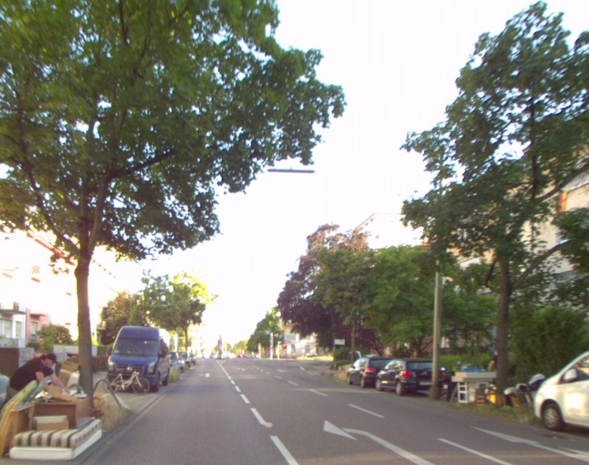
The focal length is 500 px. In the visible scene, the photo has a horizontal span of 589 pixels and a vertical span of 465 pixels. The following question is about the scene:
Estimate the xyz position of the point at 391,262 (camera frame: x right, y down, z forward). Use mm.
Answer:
(4832, 1728, 27630)

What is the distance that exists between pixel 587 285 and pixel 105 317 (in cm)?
5805

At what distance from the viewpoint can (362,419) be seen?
1208cm

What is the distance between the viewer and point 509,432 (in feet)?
37.0

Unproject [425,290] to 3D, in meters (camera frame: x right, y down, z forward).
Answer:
(7.11, 3.41, 29.83)

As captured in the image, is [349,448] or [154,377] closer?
[349,448]

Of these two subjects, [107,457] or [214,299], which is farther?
[214,299]

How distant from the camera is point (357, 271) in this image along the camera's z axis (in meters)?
28.7

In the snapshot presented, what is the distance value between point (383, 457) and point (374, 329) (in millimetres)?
30443

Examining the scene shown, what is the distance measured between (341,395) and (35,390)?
13.1 meters

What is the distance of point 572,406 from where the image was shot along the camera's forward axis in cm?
1043

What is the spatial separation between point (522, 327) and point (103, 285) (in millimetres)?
55274

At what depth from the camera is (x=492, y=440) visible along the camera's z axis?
393 inches

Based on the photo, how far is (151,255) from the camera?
12544mm

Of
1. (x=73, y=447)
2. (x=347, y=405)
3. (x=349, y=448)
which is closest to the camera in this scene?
(x=73, y=447)

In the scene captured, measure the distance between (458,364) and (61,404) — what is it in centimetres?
2021

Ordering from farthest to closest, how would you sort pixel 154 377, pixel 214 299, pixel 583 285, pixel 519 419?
pixel 214 299 → pixel 154 377 → pixel 583 285 → pixel 519 419

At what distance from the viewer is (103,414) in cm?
1014

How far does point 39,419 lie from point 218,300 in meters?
48.9

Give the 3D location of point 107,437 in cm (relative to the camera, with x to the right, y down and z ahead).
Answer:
(-358, 382, 854)

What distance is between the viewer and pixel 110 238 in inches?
455

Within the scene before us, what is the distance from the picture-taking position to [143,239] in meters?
13.7

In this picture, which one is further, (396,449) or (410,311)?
(410,311)
